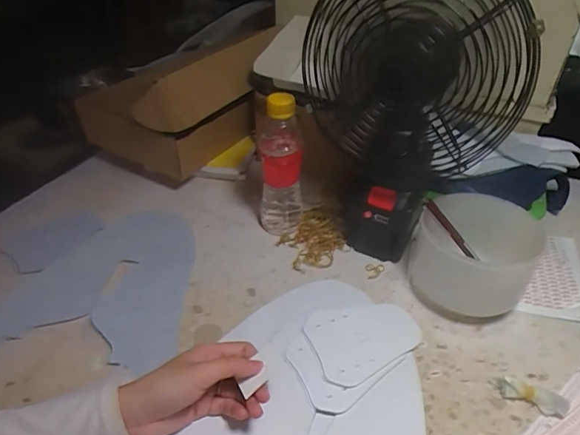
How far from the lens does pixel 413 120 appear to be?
0.44 m

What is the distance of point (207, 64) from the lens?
635 mm

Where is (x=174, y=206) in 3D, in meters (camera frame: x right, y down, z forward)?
(-0.173, -0.016, 0.625)

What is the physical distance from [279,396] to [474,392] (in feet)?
0.62

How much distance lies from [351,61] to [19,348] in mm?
453

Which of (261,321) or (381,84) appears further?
(261,321)

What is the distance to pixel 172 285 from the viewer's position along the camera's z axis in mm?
504

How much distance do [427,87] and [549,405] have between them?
1.040ft

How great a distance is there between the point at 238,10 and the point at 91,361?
214.1 cm

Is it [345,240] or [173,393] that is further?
[345,240]

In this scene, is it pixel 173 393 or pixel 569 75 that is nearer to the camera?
pixel 173 393

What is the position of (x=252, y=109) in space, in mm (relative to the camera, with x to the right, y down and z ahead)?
(-61, -178, 679)

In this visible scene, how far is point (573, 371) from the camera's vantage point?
0.41m

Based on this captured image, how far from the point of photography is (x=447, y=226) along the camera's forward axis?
0.46m

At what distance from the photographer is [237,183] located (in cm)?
67.3

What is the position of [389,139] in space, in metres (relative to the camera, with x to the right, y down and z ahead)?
(0.108, -0.085, 0.447)

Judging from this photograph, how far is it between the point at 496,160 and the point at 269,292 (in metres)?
0.38

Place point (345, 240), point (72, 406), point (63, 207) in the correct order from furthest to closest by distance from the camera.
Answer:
point (63, 207), point (345, 240), point (72, 406)

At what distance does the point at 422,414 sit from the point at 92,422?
0.914ft

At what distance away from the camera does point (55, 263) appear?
52.9 centimetres

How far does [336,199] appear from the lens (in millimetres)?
606

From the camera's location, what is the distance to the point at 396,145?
0.46 metres

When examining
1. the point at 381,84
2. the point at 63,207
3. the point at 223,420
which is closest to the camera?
the point at 223,420
